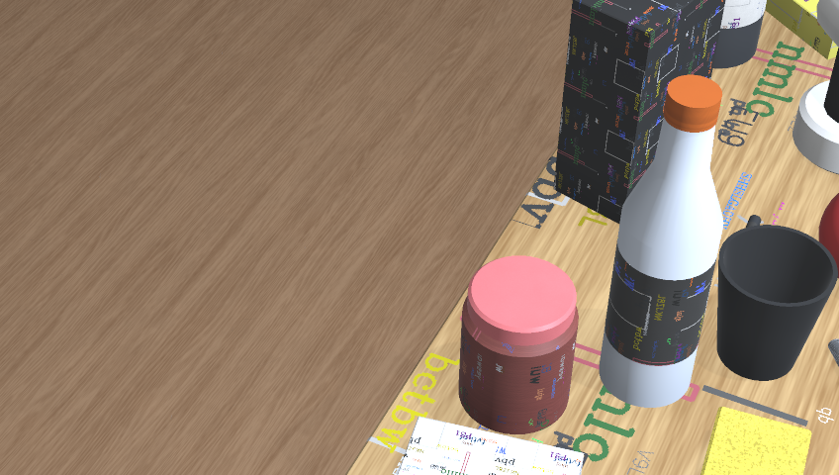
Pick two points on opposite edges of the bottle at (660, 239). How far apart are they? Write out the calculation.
True size ≈ 5.9 cm
Edges: (618, 231), (717, 250)
Apparent size = √((717 - 618)² + (250 - 231)²) = 101 px
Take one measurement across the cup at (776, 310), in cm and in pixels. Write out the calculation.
True size ≈ 10.0 cm
Edges: (775, 379), (779, 225)
Apparent size = √((779 - 775)² + (379 - 225)²) = 154 px
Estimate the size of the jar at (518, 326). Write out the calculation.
True size ≈ 11.2 cm
Edges: (511, 434), (524, 256)
Apparent size = √((524 - 511)² + (434 - 256)²) = 178 px
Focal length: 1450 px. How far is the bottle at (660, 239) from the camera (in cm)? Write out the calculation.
Depth = focal length · true size / apparent size = 1450 · 5.9 / 101 = 84.7 cm
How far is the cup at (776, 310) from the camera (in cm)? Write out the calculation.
Depth = focal length · true size / apparent size = 1450 · 10.0 / 154 = 94.2 cm
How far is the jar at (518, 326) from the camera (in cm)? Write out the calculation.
Depth = focal length · true size / apparent size = 1450 · 11.2 / 178 = 91.2 cm
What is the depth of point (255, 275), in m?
2.149
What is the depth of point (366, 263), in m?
2.170
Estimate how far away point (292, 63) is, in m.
2.535
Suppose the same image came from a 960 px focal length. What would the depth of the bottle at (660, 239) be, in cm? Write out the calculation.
Depth = focal length · true size / apparent size = 960 · 5.9 / 101 = 56.1 cm
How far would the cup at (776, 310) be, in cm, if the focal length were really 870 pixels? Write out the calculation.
Depth = focal length · true size / apparent size = 870 · 10.0 / 154 = 56.5 cm
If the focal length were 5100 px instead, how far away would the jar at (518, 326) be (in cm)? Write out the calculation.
Depth = focal length · true size / apparent size = 5100 · 11.2 / 178 = 320.9 cm
